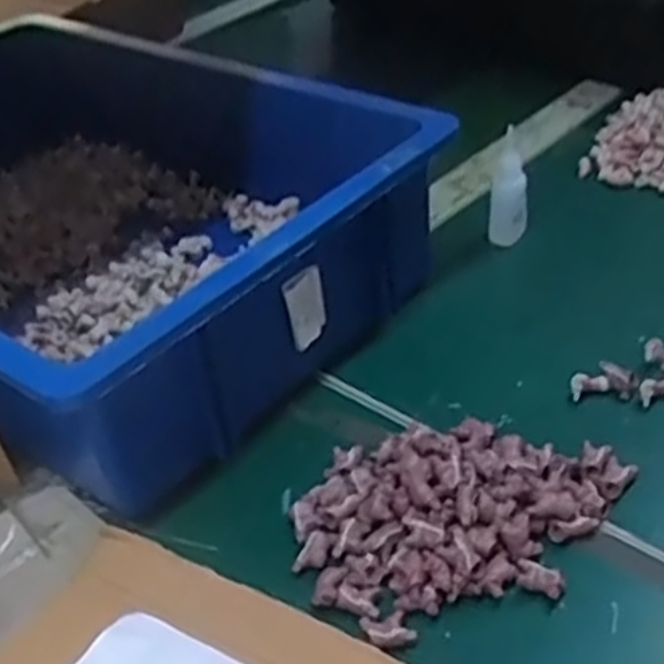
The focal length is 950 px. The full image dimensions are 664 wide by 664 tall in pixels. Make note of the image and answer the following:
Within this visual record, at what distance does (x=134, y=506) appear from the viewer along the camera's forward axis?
0.517 metres

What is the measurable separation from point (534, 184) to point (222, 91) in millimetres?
239

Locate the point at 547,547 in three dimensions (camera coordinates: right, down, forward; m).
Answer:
(0.110, 0.110, 0.467)

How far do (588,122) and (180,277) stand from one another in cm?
40.1

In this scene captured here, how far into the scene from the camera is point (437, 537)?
461 millimetres

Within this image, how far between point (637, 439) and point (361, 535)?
170mm

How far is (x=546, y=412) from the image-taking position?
55.6 centimetres

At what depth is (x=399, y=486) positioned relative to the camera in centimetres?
48.1

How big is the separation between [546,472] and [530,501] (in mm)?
23

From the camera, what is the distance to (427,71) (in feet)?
3.459

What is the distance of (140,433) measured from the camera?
51.8 centimetres

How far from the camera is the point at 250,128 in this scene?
0.703m

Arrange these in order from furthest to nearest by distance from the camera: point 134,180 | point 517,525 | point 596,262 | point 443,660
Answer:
point 134,180 > point 596,262 > point 517,525 > point 443,660

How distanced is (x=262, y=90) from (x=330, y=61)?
0.500 metres

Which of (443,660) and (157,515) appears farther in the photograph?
(157,515)

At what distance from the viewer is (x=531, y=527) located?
47.1cm

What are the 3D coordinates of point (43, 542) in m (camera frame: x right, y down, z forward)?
(-0.154, 0.113, 0.511)

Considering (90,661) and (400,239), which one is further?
(400,239)

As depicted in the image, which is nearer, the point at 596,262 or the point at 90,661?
the point at 90,661

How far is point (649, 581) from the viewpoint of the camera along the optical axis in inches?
17.67

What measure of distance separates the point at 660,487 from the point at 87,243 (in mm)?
455

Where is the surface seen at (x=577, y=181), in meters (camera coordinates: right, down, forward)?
(0.194, -0.118, 0.752)

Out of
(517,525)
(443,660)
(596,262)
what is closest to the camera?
(443,660)
